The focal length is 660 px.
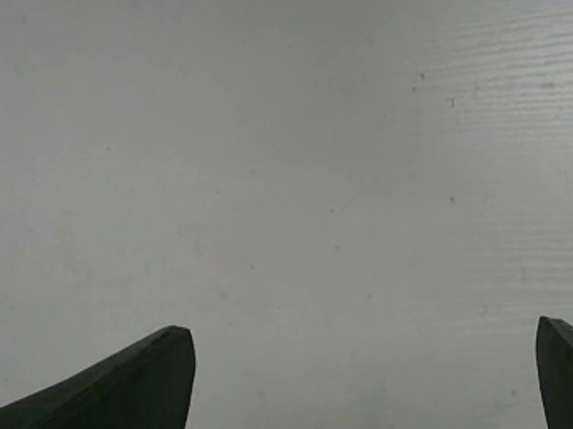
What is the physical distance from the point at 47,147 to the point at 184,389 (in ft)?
0.85

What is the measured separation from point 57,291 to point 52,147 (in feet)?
0.25

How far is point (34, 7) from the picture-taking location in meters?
0.38

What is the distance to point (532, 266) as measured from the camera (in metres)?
0.28

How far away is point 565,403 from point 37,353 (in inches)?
12.66

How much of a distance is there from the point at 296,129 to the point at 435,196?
0.07 m

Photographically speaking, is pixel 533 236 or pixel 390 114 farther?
pixel 390 114

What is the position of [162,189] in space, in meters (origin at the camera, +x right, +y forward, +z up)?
(-0.062, 0.350, 0.012)

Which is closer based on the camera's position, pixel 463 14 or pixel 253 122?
pixel 463 14

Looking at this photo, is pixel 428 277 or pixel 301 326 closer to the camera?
pixel 428 277

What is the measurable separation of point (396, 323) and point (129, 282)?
5.60 inches

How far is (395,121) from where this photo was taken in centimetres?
30.7

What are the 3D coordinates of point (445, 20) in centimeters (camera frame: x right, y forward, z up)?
(7.2, 29.9, 8.8)

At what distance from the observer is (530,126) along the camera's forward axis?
285 mm

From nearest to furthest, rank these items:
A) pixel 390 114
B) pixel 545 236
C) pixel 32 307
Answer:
pixel 545 236 → pixel 390 114 → pixel 32 307

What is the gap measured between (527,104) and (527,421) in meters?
0.14

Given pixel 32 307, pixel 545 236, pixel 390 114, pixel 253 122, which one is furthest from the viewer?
pixel 32 307

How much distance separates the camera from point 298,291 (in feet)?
1.06

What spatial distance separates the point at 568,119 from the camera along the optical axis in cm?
27.9

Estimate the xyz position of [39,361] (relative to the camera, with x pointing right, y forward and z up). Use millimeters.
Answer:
(-133, 377, -80)

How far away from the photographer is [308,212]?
32.2 cm

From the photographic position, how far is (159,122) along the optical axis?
350 mm

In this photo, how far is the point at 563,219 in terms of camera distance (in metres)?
0.28
